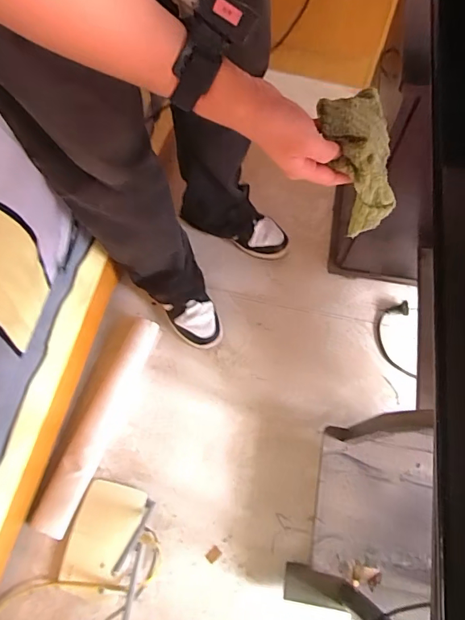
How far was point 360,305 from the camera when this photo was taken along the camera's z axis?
97.7 centimetres

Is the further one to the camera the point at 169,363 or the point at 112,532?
the point at 169,363

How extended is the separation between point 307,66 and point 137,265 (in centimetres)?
79.8

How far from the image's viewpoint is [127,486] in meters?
0.833

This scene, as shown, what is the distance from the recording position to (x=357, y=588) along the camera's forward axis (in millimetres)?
696

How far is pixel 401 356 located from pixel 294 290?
0.283 m

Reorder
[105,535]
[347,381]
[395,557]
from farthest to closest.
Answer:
[347,381]
[105,535]
[395,557]

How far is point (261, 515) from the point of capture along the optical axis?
82.8 centimetres

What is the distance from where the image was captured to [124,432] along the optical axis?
0.872 metres

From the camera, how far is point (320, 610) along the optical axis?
0.736 metres

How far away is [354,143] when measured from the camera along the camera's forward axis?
434 mm

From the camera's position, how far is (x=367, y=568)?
2.305 feet

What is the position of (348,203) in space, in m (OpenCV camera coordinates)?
(0.268, -0.245, 0.965)

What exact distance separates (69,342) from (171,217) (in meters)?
0.292

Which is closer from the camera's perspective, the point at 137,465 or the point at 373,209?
the point at 373,209

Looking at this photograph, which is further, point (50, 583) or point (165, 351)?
point (165, 351)

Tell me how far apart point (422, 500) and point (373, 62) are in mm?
1060

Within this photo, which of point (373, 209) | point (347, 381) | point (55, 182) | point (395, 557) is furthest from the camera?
point (347, 381)

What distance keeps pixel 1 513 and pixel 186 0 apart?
0.696 metres

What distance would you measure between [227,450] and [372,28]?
1.105 meters

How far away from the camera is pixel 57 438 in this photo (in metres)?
0.853

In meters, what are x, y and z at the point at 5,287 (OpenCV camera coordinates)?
(-0.289, -0.029, 0.532)

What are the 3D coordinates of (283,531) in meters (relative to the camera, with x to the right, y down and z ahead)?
(0.100, 0.430, 0.813)
